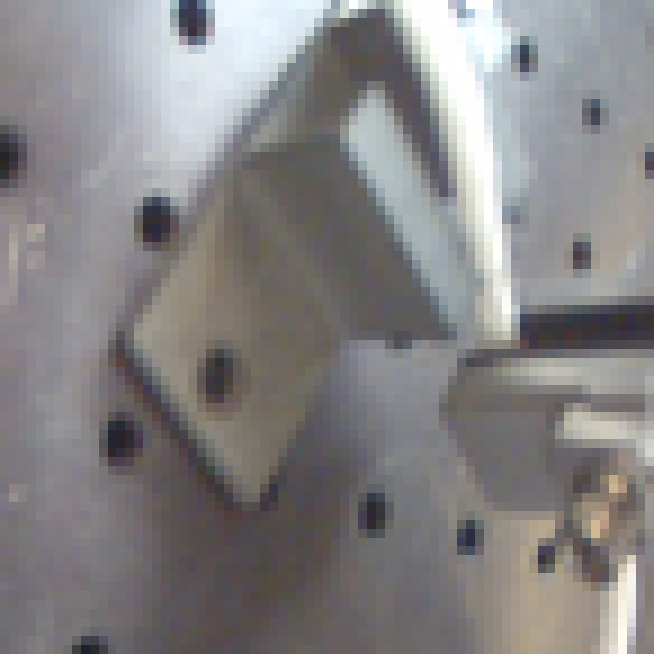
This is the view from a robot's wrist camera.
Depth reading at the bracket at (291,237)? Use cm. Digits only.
14.2

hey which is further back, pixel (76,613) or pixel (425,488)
pixel (425,488)

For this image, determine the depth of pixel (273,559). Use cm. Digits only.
14.6

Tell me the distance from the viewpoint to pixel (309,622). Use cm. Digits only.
15.1

